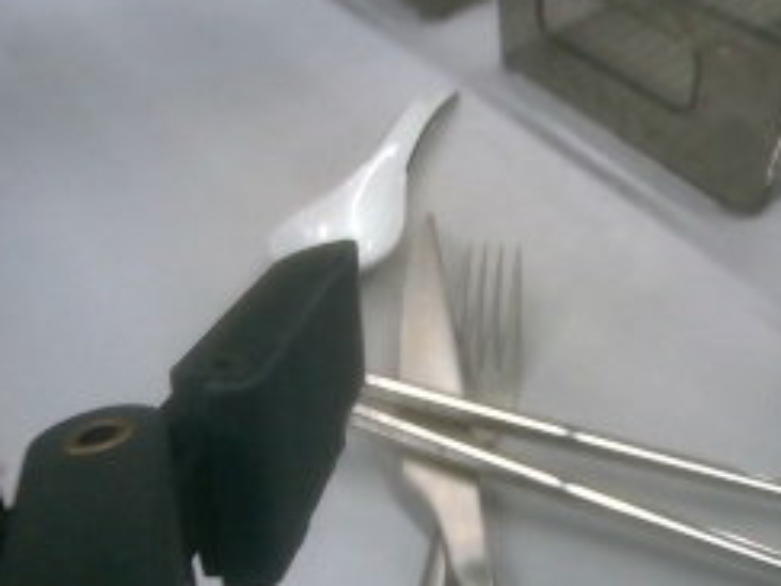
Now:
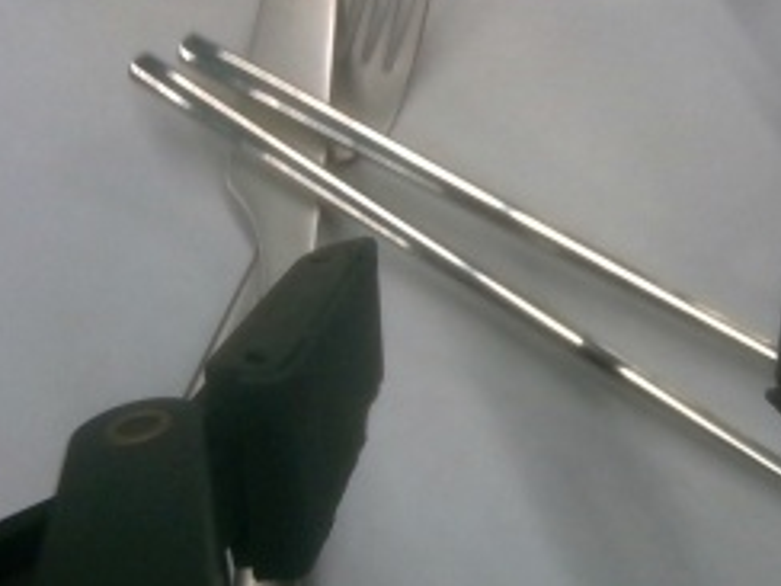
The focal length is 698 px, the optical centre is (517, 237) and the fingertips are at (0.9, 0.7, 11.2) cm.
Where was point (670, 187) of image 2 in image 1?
[738, 407]
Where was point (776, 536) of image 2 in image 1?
out of view
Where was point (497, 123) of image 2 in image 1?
[592, 389]
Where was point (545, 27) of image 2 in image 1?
[606, 314]
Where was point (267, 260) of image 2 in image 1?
[446, 543]
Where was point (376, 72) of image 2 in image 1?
[490, 371]
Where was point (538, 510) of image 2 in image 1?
out of view
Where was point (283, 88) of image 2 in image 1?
[427, 395]
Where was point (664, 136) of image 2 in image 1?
[718, 370]
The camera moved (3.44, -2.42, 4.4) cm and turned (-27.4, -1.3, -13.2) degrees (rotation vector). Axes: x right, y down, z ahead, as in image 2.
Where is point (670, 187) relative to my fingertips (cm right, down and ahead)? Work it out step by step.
In image 1: (738, 407)
Lens distortion: small
Corrected for the turn = (738, 407) rotated by (27.4, 1.3, 13.2) degrees = (746, 118)
Disparity in x = 746 - 670 = 76 px
Pixels from centre = 746 - 517 = 229 px
Depth = (focal length · move right - pixels from centre · move ahead) / disparity = (698 · 3.44 - 229 · 4.4) / 76 = (2401.12 - 1007.6) / 76 = 1393.52 / 76 = 18.3 cm
Right of the camera = (x - centre x) · depth / focal length = (670 - 517) · 18.3 / 698 = 4.0 cm
Down from the camera = (y - centre y) · depth / focal length = (187 - 237) · 18.3 / 698 = -1.3 cm
From the fingertips = (right, down, depth) - fingertips = (4.0, -1.3, 18.3) - (0.9, 0.7, 11.2) = (3.1, -2.0, 7.1) cm
Would closing now pinch that exact spot? no
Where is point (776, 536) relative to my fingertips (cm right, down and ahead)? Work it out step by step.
In image 1: out of view, so can't triangulate
Depth ≈ 15.4 cm
Right of the camera = (x - centre x) · depth / focal length = (776 - 517) · 15.4 / 698 = 5.7 cm
Down from the camera = (y - centre y) · depth / focal length = (536 - 237) · 15.4 / 698 = 6.6 cm
From the fingertips = (right, down, depth) - fingertips = (5.7, 6.6, 15.4) - (0.9, 0.7, 11.2) = (4.8, 5.9, 4.2) cm
Would closing now pinch that exact spot? no
